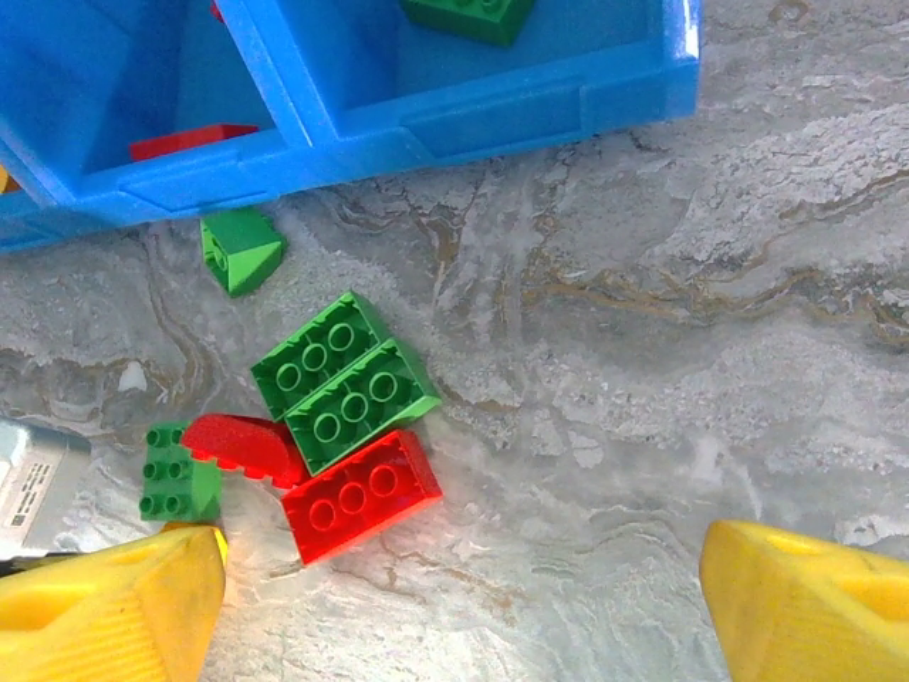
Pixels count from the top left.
[request] If the robot turns its camera a little to the left, does the green lego @ (242,242) move toward the middle of the view?
[reply] Yes.
[request] Suppose you tipped the photo onto its side so its top edge faced right. Which of the red lego @ (384,483) or the green lego @ (242,242) would sit nearer the left edge?
[reply] The red lego.
[request] With a horizontal ruler's zero at the left edge of the photo, which has the smaller reading, the red lego @ (384,483) or the green lego @ (242,242)?
[reply] The green lego.
